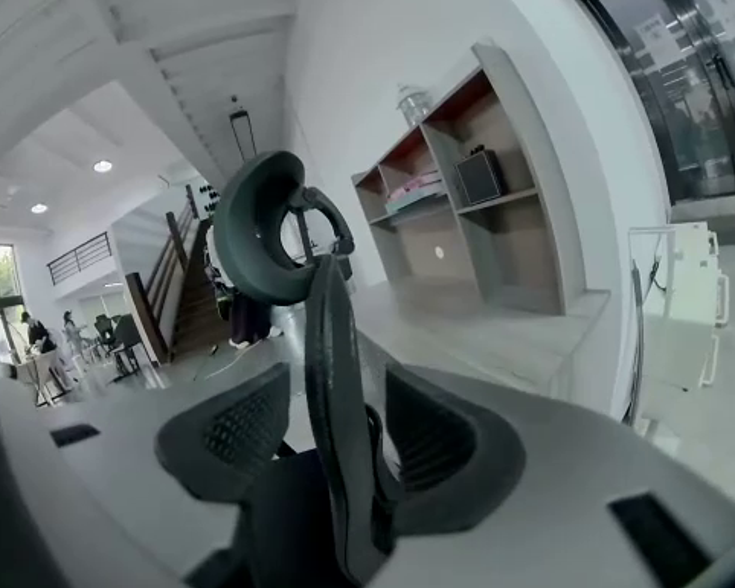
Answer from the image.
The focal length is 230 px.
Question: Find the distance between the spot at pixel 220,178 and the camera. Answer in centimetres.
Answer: Somewhere near 292 cm.

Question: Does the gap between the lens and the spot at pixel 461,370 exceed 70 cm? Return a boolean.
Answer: False

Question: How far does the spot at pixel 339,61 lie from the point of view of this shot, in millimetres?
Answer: About 807 mm.

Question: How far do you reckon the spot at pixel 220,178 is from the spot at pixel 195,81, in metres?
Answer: About 1.97 m apart.

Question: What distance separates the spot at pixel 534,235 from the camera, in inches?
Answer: Somewhere near 21 in.

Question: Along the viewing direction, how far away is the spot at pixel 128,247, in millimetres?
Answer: Roughly 2149 mm from the viewpoint.

